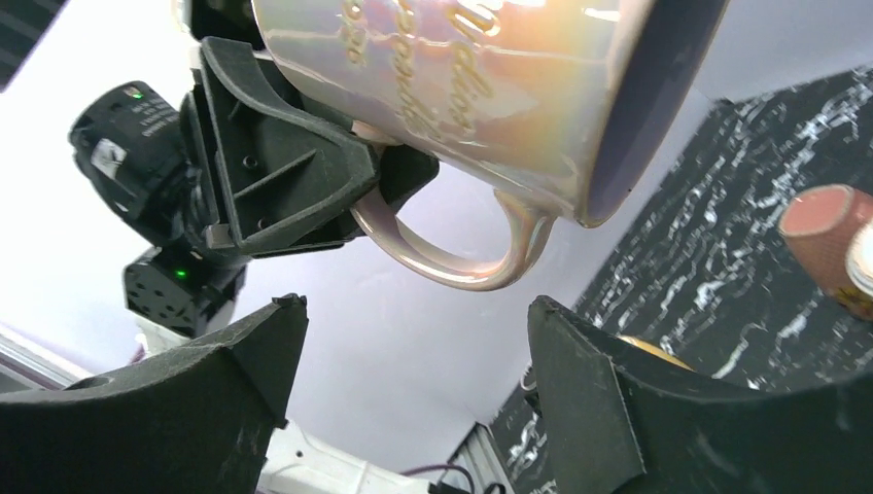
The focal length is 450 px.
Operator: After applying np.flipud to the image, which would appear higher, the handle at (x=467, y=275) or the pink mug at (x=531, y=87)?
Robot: the handle
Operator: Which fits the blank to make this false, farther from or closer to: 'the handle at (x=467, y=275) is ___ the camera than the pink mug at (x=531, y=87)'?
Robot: closer to
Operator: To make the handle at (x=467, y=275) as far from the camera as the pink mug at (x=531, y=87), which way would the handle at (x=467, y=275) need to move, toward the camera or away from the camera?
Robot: toward the camera
